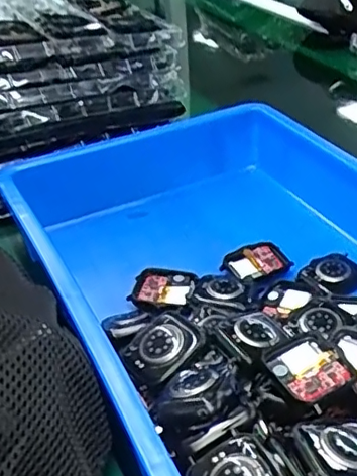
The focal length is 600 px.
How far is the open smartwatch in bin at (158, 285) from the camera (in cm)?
42.3
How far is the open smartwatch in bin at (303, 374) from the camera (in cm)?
30.2
